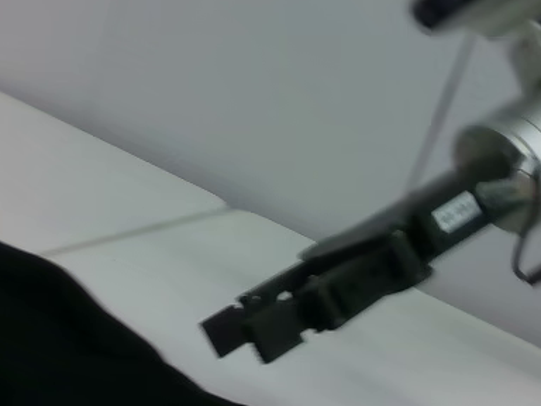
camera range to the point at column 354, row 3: 88 centimeters.
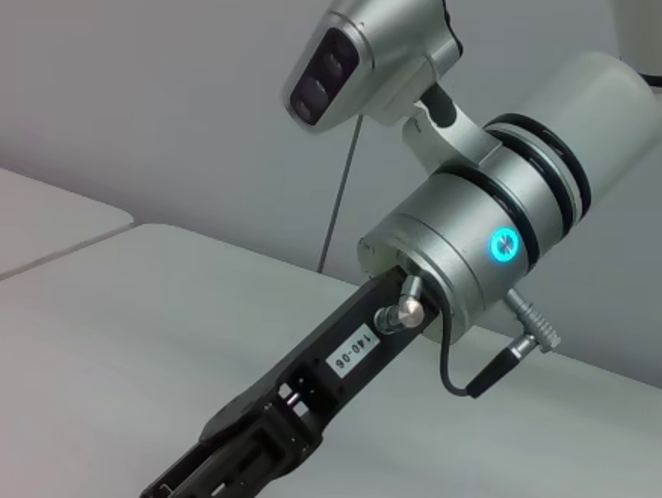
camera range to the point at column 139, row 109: 86 centimeters.
